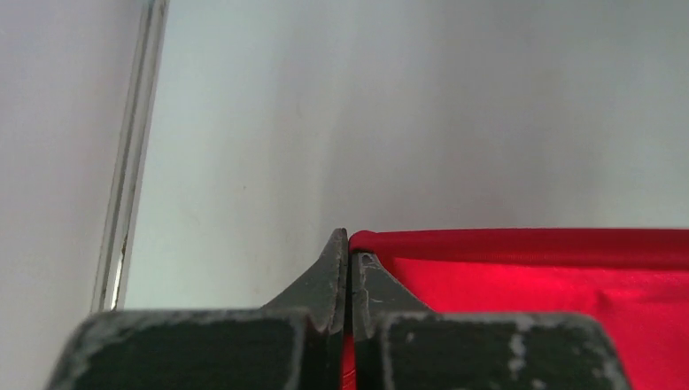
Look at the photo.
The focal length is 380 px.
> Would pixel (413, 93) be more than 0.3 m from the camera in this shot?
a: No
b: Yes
b
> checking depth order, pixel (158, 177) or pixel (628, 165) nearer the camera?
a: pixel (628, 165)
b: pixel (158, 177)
a
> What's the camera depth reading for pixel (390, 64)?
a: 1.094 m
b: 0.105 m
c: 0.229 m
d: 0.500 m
d
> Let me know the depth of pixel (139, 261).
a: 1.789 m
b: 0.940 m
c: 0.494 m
c
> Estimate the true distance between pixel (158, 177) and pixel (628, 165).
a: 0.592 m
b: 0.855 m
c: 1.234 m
a
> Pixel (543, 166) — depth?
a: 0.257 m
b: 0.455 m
b
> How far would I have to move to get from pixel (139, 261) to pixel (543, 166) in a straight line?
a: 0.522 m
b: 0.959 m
a
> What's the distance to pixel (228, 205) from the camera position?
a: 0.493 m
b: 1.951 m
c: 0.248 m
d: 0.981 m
a
